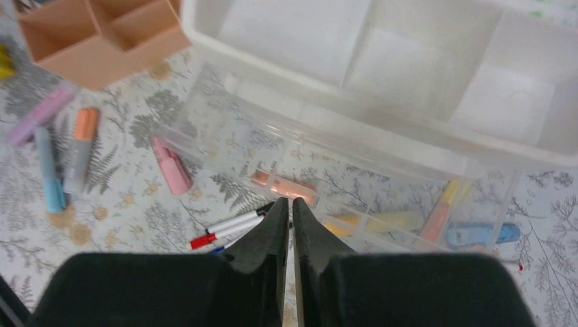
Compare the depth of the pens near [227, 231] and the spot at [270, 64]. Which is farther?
The pens near [227, 231]
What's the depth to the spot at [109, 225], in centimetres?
39.5 centimetres
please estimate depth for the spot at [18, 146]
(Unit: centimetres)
40.4 centimetres
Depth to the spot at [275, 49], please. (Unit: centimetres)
17.8 centimetres
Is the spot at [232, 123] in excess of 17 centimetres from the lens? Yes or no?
Yes
